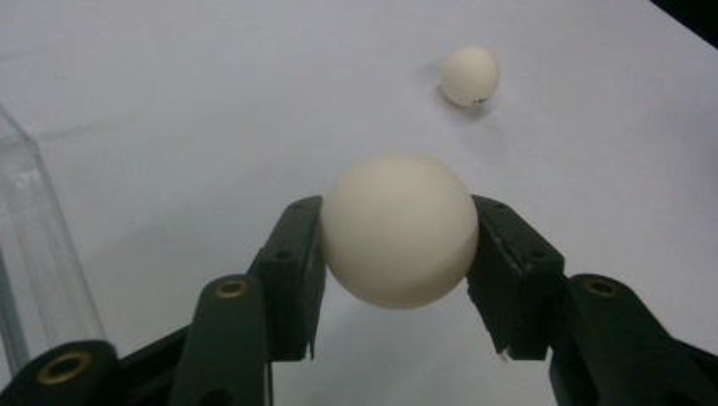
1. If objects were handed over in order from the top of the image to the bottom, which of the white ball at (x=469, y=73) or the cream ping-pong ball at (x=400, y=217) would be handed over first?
the white ball
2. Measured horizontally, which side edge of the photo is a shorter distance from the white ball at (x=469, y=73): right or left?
right
